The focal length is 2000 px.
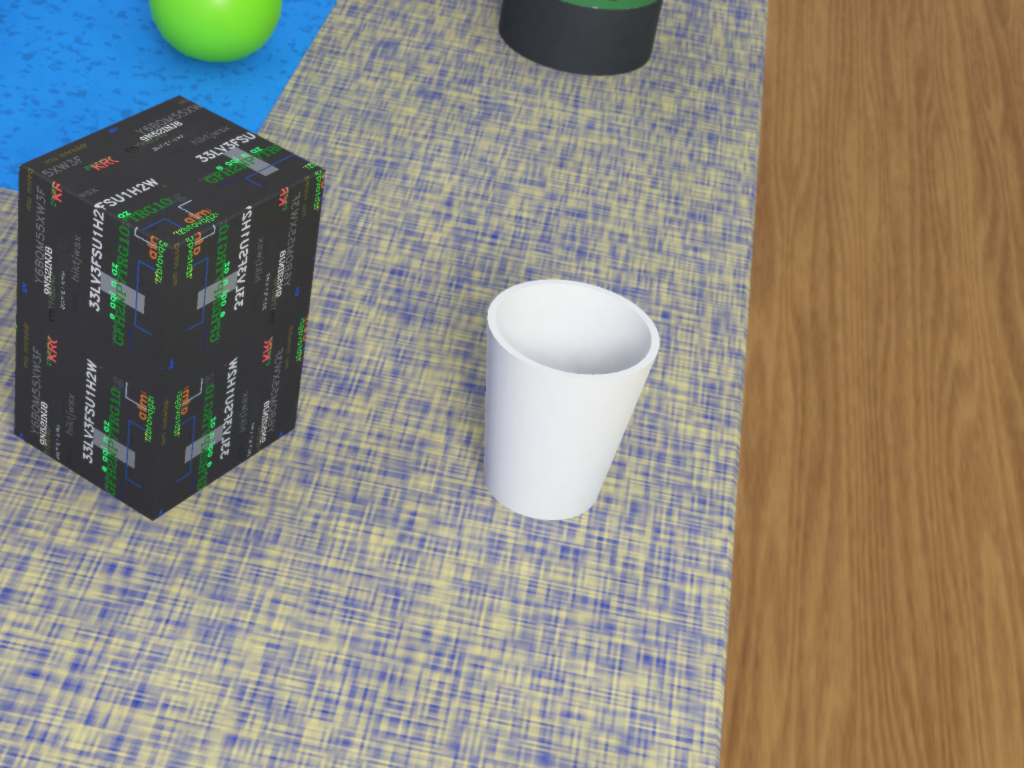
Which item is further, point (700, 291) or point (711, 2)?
point (711, 2)

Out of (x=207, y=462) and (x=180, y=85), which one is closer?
(x=207, y=462)

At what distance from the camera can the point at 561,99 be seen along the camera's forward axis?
1069 millimetres

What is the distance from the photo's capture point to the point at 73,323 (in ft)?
2.36

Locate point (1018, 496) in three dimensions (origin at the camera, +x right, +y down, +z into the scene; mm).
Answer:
(578, 128, 2288)

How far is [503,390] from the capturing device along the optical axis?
74.8 cm

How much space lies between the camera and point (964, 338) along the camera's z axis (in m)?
2.55

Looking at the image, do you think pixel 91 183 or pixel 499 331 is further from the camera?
pixel 499 331

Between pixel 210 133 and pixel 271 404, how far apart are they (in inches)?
4.26

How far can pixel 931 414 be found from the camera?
7.862 ft

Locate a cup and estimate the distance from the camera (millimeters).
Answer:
(557, 411), 739 millimeters

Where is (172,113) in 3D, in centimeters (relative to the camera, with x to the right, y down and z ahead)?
(-12.6, -10.1, 74.5)

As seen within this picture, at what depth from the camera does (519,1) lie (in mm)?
1093

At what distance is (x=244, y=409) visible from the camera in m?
0.76

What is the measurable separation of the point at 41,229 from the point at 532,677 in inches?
9.23

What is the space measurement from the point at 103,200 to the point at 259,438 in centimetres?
13.0

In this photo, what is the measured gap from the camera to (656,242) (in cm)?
96.3

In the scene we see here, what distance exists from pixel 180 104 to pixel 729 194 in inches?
13.83
